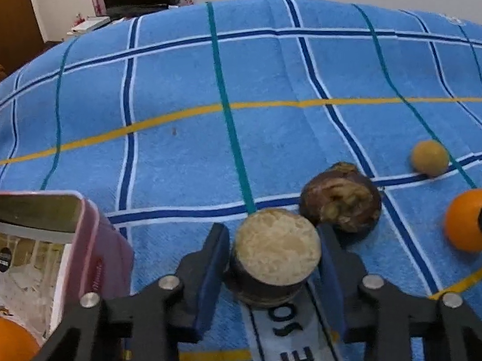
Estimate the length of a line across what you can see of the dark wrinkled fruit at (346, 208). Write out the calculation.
True size ≈ 4.1 cm
Opposite edges: (314, 176), (370, 232)
Size in the image = √((370 - 314)² + (232 - 176)²) = 79 px
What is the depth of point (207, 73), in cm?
20.7
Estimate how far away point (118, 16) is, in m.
1.521
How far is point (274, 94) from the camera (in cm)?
20.5
